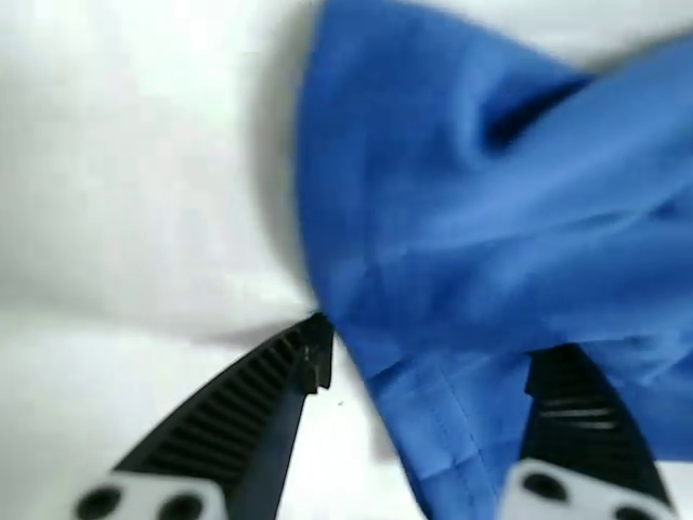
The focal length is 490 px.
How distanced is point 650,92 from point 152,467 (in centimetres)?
10.7

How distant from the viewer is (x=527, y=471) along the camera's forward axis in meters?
0.077

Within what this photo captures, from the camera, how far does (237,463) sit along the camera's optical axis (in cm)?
8.3

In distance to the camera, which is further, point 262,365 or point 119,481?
point 262,365

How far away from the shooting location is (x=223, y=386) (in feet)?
0.320

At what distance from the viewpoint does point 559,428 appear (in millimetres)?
87

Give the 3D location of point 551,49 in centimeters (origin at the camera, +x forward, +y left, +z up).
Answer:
(8.7, -3.8, 3.6)

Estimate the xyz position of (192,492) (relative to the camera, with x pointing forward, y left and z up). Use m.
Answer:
(0.074, 0.021, -0.036)

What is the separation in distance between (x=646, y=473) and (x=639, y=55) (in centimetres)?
7.1

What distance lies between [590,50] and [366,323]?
7.2cm

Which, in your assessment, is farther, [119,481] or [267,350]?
[267,350]

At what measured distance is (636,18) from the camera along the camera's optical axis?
85mm

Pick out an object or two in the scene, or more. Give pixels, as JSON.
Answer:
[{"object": "blue shirt", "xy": [466, 249]}]

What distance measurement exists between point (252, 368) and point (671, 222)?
93 millimetres

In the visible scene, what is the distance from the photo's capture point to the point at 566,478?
0.075 metres

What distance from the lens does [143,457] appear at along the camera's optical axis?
8.2cm

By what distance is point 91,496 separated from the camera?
2.91 inches
